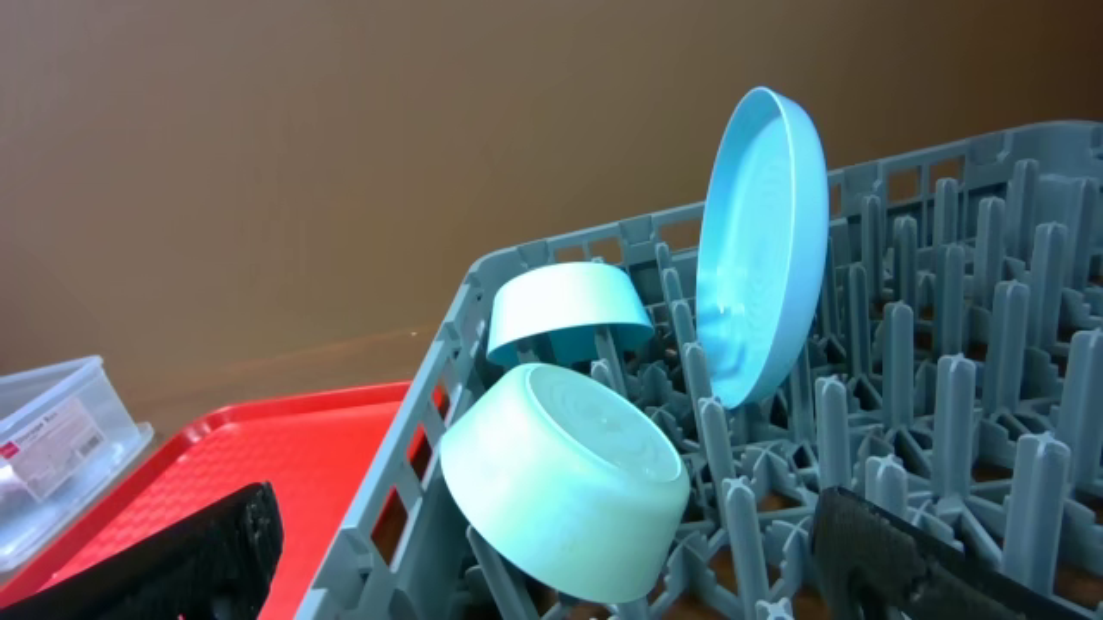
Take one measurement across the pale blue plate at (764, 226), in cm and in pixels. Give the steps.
Actual span ≈ 15.6 cm
Edge pixels: (742, 402), (782, 98)
Apparent span = √((782 - 742)² + (402 - 98)²) = 307 px
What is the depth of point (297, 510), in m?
0.42
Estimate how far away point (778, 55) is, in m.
0.51
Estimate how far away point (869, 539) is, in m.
0.08
